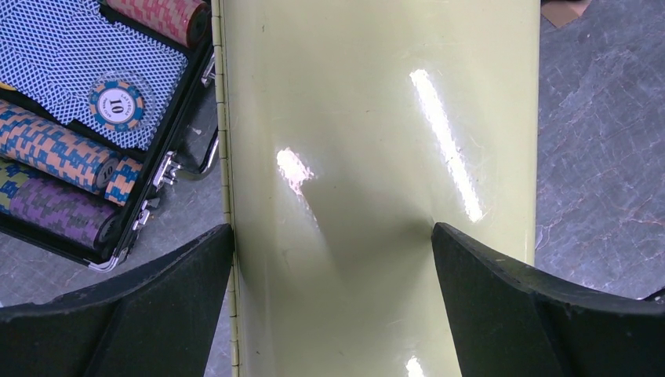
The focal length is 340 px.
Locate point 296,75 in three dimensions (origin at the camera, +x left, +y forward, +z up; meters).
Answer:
(0.016, 0.135, 0.045)

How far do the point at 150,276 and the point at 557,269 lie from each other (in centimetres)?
40.7

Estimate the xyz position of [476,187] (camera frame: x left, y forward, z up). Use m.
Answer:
(-0.065, 0.159, 0.001)

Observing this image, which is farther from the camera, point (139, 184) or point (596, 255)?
point (596, 255)

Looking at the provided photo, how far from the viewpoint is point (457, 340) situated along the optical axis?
12.0 centimetres

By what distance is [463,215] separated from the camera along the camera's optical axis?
0.516 ft

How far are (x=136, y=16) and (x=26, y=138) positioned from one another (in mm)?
125

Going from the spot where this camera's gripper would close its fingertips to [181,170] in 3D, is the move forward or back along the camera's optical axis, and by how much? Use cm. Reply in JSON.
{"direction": "forward", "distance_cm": 15.4}

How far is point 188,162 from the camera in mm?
307

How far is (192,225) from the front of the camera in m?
0.323

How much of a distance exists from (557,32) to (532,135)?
25.0 centimetres

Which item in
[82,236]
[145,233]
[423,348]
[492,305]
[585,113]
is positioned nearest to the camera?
[492,305]

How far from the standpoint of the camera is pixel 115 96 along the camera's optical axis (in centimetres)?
26.8

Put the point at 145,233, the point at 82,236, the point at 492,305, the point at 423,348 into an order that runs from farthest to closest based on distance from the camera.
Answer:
the point at 145,233, the point at 82,236, the point at 423,348, the point at 492,305

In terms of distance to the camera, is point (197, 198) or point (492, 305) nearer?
point (492, 305)

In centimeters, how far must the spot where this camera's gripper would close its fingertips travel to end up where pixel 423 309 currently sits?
5.4

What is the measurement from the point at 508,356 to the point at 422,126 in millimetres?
93

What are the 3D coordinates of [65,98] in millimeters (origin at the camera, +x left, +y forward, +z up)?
(221, 272, 74)

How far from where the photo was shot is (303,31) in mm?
134

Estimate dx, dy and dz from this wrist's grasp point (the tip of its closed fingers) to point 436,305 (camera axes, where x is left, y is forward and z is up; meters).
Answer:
(-0.047, 0.005, -0.034)

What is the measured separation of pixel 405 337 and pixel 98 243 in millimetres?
258

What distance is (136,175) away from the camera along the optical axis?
0.267 m

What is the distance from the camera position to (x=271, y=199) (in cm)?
13.8

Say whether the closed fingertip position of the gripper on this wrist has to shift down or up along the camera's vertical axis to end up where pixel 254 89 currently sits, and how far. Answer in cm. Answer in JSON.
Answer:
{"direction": "up", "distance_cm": 5.8}

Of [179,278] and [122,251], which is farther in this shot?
[122,251]

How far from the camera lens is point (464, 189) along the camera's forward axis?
15.7 cm

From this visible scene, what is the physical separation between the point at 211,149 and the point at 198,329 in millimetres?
228
